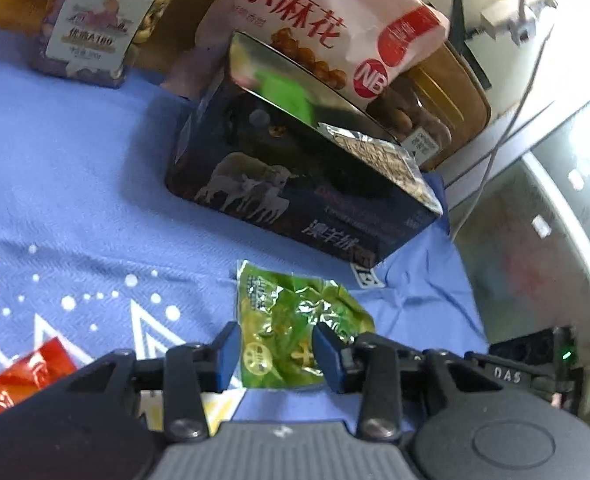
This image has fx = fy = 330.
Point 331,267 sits 261 mm from the camera.
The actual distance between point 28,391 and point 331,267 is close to 223 mm.
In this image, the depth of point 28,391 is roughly 79 mm.
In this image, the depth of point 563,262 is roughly 436 mm.
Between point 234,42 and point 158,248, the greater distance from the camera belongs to point 234,42.
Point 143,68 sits 264 mm from the camera.
